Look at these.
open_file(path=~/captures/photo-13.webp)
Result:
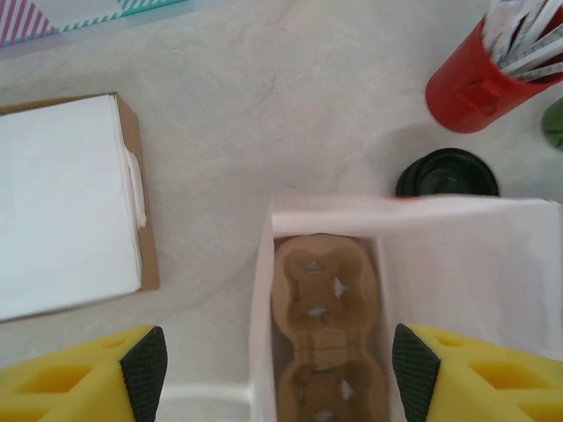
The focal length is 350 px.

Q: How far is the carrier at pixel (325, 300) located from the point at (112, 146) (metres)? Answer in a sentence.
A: From the carrier at pixel (325, 300) to the point at (112, 146) it is 0.272 m.
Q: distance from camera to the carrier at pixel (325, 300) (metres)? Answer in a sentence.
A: The distance between the lens and the carrier at pixel (325, 300) is 0.373 m.
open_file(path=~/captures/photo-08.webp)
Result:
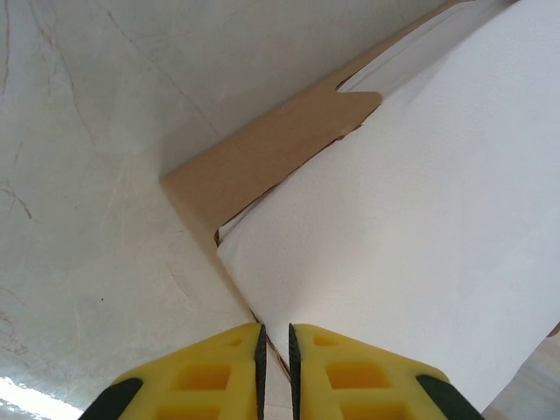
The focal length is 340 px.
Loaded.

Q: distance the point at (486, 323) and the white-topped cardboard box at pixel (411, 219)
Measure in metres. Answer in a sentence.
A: The point at (486, 323) and the white-topped cardboard box at pixel (411, 219) sit about 0.090 m from each other.
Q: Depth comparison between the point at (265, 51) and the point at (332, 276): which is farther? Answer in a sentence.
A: Of the two, the point at (265, 51) and the point at (332, 276), the farther is the point at (265, 51).
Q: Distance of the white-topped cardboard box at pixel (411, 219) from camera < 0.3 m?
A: Yes
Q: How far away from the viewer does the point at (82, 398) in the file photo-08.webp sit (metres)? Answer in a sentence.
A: The estimated depth of the point at (82, 398) in the file photo-08.webp from the camera is 0.133 m.
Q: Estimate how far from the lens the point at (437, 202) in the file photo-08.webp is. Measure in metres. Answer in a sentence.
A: The camera is separated from the point at (437, 202) in the file photo-08.webp by 0.117 m.
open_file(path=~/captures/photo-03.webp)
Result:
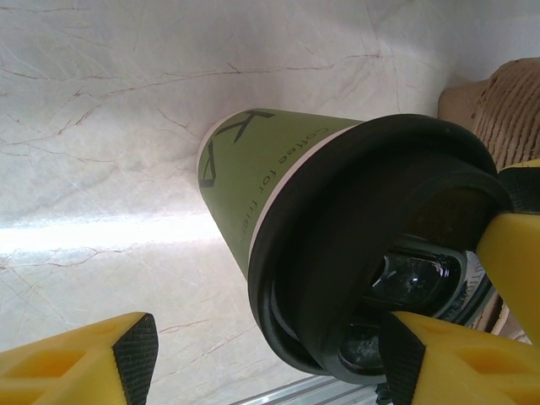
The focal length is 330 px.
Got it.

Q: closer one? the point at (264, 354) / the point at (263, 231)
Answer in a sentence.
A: Out of the point at (264, 354) and the point at (263, 231), closest to the camera is the point at (263, 231).
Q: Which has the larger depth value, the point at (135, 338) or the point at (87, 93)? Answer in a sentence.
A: Of the point at (135, 338) and the point at (87, 93), the more distant from the viewpoint is the point at (87, 93).
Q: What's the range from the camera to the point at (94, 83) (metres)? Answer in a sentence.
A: The estimated depth of the point at (94, 83) from the camera is 0.143 m.
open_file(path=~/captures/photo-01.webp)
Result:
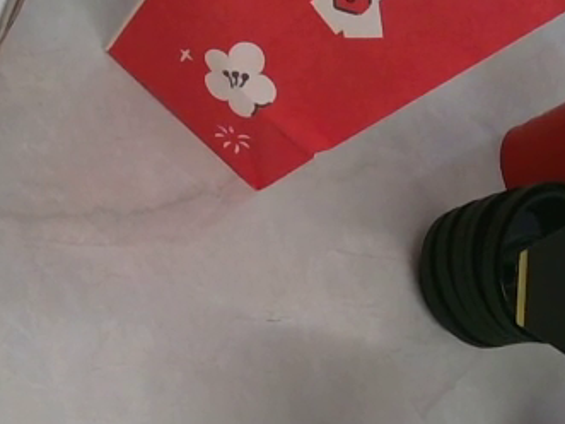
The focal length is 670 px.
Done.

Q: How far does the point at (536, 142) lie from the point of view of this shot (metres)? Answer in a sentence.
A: The point at (536, 142) lies at roughly 0.497 m from the camera.
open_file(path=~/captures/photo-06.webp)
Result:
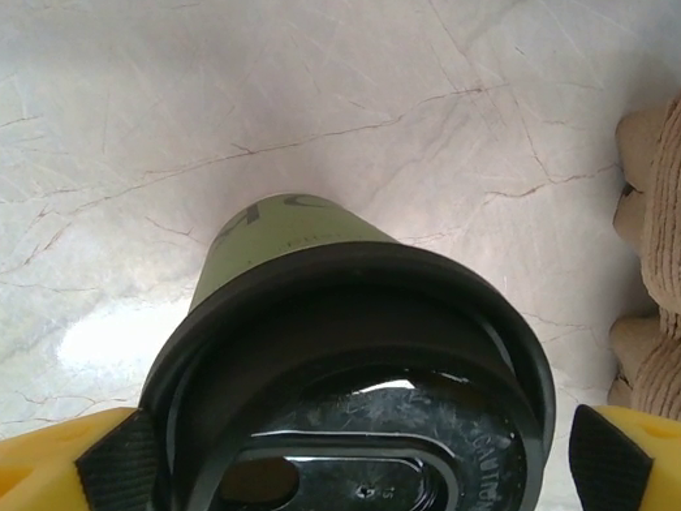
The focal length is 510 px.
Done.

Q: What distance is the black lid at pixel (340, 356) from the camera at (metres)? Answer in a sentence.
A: In camera coordinates, the black lid at pixel (340, 356) has a depth of 0.085 m.
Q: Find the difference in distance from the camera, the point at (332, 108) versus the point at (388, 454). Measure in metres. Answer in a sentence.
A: Compared with the point at (388, 454), the point at (332, 108) is farther from the lens by 0.101 m.
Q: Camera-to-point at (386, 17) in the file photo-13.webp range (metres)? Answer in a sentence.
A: The picture puts the point at (386, 17) in the file photo-13.webp at a depth of 0.444 m.
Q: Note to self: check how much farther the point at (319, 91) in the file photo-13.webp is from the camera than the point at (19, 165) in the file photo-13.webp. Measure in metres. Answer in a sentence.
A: Taking the point at (19, 165) in the file photo-13.webp as the reference, the point at (319, 91) in the file photo-13.webp is farther away by 0.086 m.
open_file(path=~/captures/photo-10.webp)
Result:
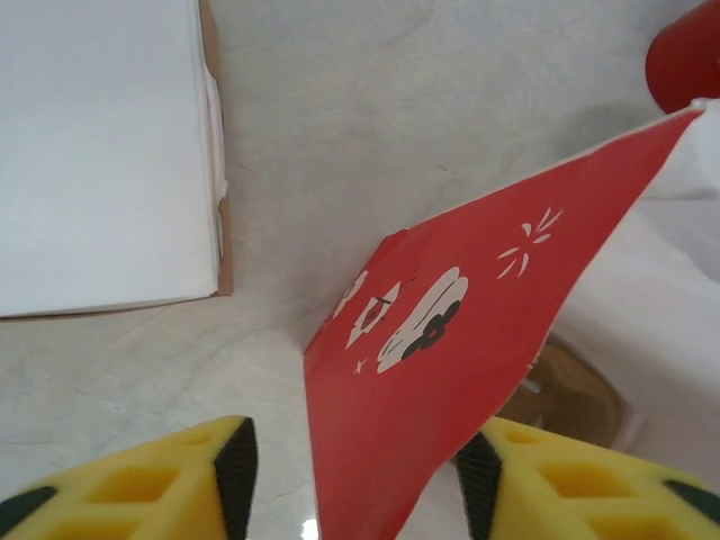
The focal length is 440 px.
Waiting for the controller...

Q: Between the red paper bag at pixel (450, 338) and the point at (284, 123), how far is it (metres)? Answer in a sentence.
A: The vector from the point at (284, 123) to the red paper bag at pixel (450, 338) has a length of 0.270 m.
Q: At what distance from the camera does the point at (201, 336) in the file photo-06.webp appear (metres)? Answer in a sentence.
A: From where the picture was taken, the point at (201, 336) in the file photo-06.webp is about 0.094 m away.
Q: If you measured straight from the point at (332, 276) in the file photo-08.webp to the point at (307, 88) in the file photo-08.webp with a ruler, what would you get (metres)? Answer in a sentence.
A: The point at (332, 276) in the file photo-08.webp and the point at (307, 88) in the file photo-08.webp are 0.083 m apart.
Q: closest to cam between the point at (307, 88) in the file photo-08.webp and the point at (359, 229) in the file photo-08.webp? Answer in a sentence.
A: Checking the point at (307, 88) in the file photo-08.webp against the point at (359, 229) in the file photo-08.webp, the one with less depth is the point at (359, 229) in the file photo-08.webp.
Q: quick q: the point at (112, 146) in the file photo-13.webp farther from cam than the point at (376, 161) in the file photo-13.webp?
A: No
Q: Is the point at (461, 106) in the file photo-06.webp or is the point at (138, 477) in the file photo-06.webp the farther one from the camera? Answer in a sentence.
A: Between the point at (138, 477) in the file photo-06.webp and the point at (461, 106) in the file photo-06.webp, the one that lies farther from the camera is the point at (461, 106) in the file photo-06.webp.
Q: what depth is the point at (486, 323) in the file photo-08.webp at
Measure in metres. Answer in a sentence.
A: Along the camera's viewing axis, the point at (486, 323) in the file photo-08.webp is 0.162 m out.
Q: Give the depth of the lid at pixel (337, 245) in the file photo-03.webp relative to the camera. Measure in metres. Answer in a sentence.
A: The z-distance from the camera to the lid at pixel (337, 245) in the file photo-03.webp is 0.077 m.
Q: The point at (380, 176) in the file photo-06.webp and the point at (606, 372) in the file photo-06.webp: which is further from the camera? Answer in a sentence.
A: Between the point at (380, 176) in the file photo-06.webp and the point at (606, 372) in the file photo-06.webp, the greater distance from the camera belongs to the point at (606, 372) in the file photo-06.webp.
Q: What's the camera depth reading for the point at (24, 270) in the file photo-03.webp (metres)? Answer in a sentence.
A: Relative to the camera, the point at (24, 270) in the file photo-03.webp sits at a depth of 0.159 m.
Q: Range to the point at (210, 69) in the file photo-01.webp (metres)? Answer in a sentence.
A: Along the camera's viewing axis, the point at (210, 69) in the file photo-01.webp is 0.320 m out.
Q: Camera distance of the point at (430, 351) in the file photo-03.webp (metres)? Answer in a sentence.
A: From where the picture was taken, the point at (430, 351) in the file photo-03.webp is about 0.067 m away.
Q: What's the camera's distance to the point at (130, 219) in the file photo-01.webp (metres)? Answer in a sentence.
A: The point at (130, 219) in the file photo-01.webp appears at a camera distance of 0.320 m.
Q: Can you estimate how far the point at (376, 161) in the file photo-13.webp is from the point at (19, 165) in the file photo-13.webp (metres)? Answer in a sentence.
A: The vector from the point at (19, 165) in the file photo-13.webp to the point at (376, 161) in the file photo-13.webp has a length of 0.379 m.
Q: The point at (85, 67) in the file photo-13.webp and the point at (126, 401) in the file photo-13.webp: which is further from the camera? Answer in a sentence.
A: Comparing how far the point at (85, 67) in the file photo-13.webp and the point at (126, 401) in the file photo-13.webp are from the camera, the farther is the point at (85, 67) in the file photo-13.webp.
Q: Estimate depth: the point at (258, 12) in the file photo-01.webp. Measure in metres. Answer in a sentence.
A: The camera's distance to the point at (258, 12) in the file photo-01.webp comes out to 0.289 m.
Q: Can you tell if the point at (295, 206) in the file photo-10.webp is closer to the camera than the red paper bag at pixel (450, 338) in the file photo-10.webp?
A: No
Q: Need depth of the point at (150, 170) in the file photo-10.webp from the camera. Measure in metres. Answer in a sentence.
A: The point at (150, 170) in the file photo-10.webp is at a depth of 0.265 m.
